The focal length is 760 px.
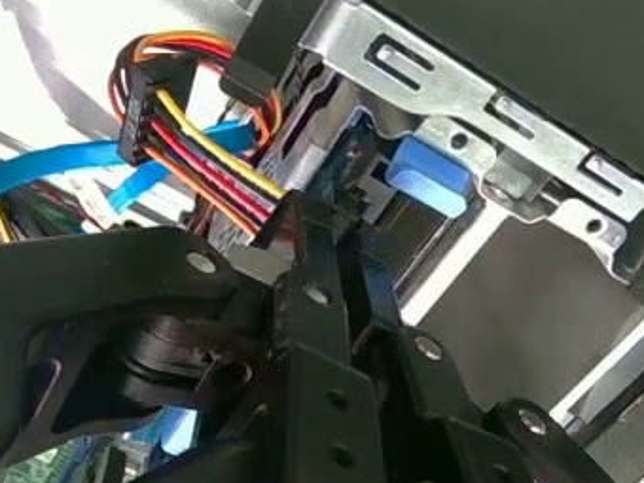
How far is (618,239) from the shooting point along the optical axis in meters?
0.165

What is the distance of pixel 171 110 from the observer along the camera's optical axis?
0.154 metres

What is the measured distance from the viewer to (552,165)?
0.483 feet

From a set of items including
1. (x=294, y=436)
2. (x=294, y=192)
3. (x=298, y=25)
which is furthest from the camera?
(x=294, y=192)

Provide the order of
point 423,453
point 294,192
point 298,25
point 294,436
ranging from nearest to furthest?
point 294,436
point 423,453
point 298,25
point 294,192

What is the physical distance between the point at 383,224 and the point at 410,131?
0.024 meters

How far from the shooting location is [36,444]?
91 mm

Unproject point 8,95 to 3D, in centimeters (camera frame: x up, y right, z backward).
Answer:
(6.0, -12.9, -30.5)

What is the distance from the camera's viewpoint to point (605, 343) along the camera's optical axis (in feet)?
0.574

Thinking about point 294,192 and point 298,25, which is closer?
point 298,25

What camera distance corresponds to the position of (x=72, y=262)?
95 millimetres

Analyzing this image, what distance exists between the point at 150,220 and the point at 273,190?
0.181 meters

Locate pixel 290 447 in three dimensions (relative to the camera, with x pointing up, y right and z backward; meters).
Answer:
(-0.022, -0.003, -0.077)

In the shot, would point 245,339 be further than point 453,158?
No

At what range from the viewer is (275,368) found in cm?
9.5

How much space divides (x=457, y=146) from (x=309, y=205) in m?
0.032

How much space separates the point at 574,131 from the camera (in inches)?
5.45

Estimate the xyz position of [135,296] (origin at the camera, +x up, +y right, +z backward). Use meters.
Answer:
(-0.007, -0.024, -0.096)

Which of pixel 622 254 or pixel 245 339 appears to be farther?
pixel 622 254

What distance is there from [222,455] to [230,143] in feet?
0.467

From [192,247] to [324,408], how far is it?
3.9 centimetres

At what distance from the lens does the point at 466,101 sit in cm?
13.9

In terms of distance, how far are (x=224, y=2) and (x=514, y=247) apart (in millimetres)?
143
